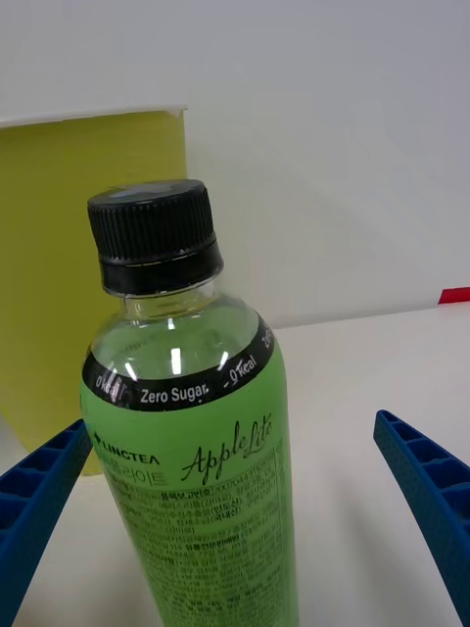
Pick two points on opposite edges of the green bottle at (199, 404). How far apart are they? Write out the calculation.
Physical size ≈ 5.6 cm
Edges: (83, 410), (286, 400)
Apparent size = √((286 - 83)² + (410 - 400)²) = 203 px
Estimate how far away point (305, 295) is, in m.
0.425
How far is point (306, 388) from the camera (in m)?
0.338
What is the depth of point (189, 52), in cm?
29.9
